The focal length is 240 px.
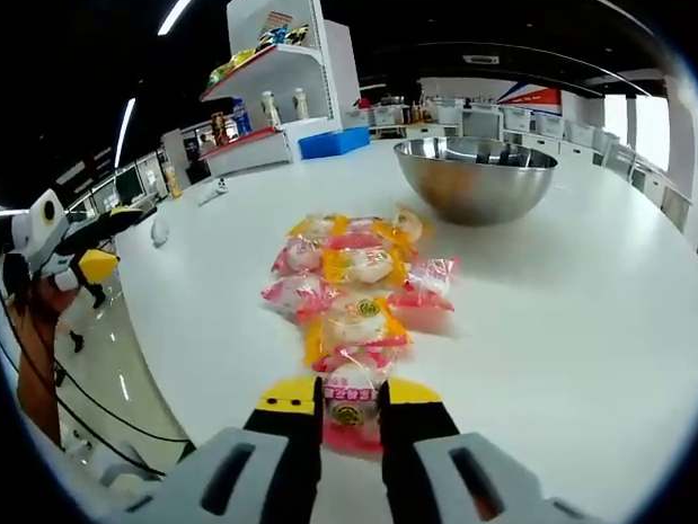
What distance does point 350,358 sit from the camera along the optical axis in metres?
0.11

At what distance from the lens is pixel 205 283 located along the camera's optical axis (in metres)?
0.25

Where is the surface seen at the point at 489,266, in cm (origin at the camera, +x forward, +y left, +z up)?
(19.1, -12.9, -0.4)

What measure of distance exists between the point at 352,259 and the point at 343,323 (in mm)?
69

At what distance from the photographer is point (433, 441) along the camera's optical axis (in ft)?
0.17

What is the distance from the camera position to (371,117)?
2314mm

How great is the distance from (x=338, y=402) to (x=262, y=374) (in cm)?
7.7

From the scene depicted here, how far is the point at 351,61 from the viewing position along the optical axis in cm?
253.2

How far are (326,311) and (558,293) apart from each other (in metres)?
0.20

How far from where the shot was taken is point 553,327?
4.78 inches

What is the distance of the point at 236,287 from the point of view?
0.23m

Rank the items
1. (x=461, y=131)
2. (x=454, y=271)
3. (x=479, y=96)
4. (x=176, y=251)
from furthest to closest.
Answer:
(x=479, y=96), (x=461, y=131), (x=176, y=251), (x=454, y=271)

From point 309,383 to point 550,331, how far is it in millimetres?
164

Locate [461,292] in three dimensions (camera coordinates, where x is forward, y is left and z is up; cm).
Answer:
(17.4, -9.0, -2.4)

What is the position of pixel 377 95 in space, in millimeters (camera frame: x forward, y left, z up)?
(5377, -737, 4628)

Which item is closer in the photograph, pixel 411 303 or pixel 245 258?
pixel 411 303

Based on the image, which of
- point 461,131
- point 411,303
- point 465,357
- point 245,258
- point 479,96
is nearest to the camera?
point 465,357

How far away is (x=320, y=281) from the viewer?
18.1 centimetres

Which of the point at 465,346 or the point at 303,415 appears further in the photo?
the point at 465,346

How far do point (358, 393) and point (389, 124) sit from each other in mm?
2698

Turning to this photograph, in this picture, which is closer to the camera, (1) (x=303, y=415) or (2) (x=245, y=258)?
(1) (x=303, y=415)

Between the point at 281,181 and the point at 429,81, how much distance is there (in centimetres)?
701.8

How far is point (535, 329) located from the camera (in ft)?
0.41
